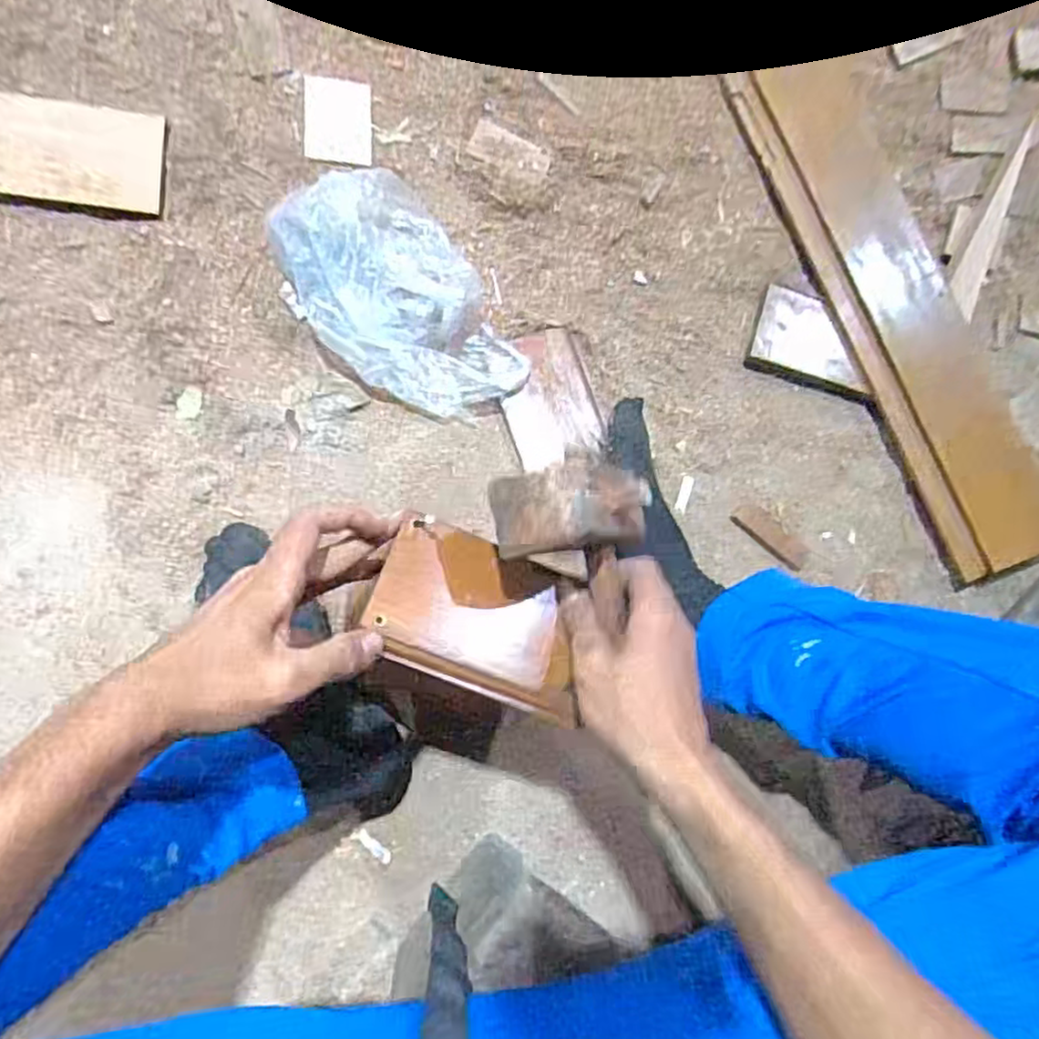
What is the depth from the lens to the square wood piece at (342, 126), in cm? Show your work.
Edges: (337, 78), (337, 165)
True size across the line of sight ≈ 7.8 cm
Size in pixels = 165 − 78 = 87 px
Focal length ≈ 710 px
Distance from the camera = focal length × true size / size in pixels = 710 × 7.8 / 87 = 63.7 cm
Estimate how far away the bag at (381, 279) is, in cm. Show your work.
Edges: (300, 188), (479, 410)
True size across the line of sight ≈ 23.7 cm
Size in pixels = √((479 − 300)² + (410 − 188)²) = 285 px
Distance from the camera = focal length × true size / size in pixels = 710 × 23.7 / 285 = 59.0 cm
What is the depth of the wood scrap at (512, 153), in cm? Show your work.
Edges: (471, 134), (547, 176)
True size across the line of sight ≈ 8.1 cm
Size in pixels = √((547 − 471)² + (176 − 134)²) = 87 px
Distance from the camera = focal length × true size / size in pixels = 710 × 8.1 / 87 = 66.1 cm
